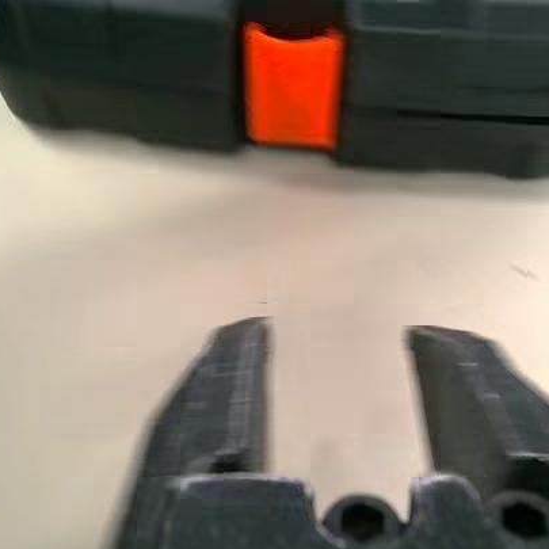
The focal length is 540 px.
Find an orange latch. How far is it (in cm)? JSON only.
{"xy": [290, 75], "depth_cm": 17.9}
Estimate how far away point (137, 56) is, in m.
0.179
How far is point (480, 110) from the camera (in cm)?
18.4
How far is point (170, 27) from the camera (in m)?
0.171
